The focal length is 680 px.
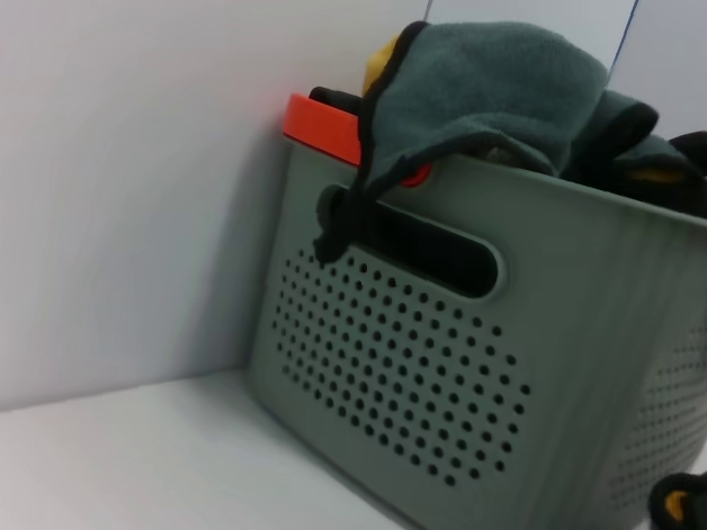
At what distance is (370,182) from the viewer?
0.339m

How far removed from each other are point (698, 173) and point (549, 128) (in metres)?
0.082

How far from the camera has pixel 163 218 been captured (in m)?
0.395

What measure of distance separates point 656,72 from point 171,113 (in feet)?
2.135

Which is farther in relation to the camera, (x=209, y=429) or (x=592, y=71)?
(x=209, y=429)

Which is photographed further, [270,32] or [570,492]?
[270,32]

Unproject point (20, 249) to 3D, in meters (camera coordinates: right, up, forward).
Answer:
(-0.165, 0.008, 0.343)

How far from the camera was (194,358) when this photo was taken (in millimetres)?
457

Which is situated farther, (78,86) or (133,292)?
(133,292)

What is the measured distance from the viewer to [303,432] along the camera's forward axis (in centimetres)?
41.8

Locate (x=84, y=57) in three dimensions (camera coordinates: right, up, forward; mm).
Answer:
(-127, 98, 327)

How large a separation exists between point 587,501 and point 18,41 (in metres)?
0.329

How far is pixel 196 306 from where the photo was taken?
0.440 meters

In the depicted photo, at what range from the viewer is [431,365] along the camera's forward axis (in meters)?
0.351

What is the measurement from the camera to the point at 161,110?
1.203 feet

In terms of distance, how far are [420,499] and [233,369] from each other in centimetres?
18.0

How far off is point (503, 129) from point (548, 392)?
12.1 cm

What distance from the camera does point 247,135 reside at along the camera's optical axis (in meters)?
0.414

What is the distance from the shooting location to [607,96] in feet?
1.075

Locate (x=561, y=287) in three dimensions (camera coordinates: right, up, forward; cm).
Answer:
(9.1, -1.0, 30.3)

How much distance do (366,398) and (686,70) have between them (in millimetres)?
638
